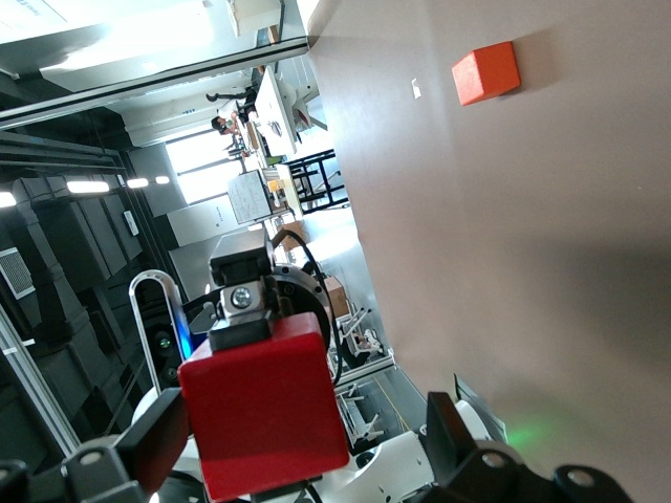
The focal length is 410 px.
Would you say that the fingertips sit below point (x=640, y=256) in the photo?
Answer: Yes.
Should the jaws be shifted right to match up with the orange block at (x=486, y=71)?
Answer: yes
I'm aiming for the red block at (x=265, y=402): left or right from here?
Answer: Left for the red block at (x=265, y=402).
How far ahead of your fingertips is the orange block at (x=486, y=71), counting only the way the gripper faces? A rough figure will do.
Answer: 30 cm or so.
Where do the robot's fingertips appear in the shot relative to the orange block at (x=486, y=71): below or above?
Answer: The robot's fingertips appear below the orange block at (x=486, y=71) in the shot.
